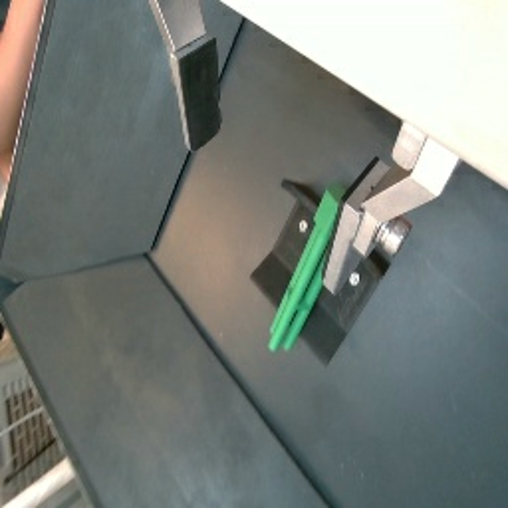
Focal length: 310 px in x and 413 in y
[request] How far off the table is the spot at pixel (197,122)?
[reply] 9.6 inches.
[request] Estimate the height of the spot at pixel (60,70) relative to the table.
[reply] 5.1 inches.
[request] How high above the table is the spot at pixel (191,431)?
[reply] 2.5 inches.
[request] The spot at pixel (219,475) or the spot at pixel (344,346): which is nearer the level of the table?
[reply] The spot at pixel (344,346).
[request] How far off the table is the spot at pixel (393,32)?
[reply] 11.4 inches.
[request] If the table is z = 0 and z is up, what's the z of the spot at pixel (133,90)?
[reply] 2.8 inches.
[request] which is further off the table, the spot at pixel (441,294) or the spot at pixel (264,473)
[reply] The spot at pixel (264,473).
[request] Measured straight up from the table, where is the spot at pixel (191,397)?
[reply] 1.9 inches.
